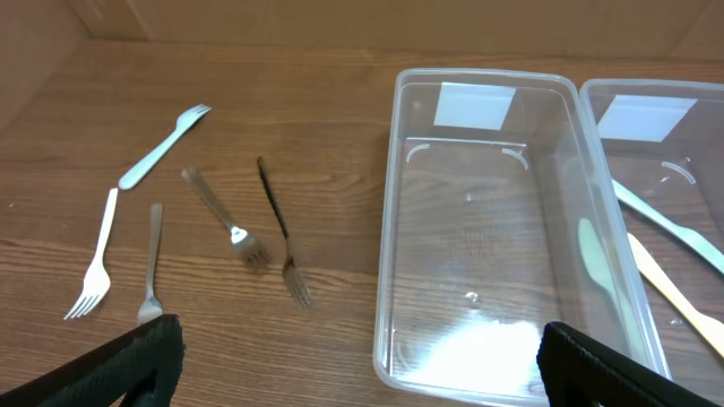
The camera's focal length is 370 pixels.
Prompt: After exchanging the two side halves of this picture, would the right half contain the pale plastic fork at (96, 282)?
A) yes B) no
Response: A

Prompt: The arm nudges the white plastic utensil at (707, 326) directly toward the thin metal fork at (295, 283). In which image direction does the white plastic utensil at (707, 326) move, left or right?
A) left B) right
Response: A

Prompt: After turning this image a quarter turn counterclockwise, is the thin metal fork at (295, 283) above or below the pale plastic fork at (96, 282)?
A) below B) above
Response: B

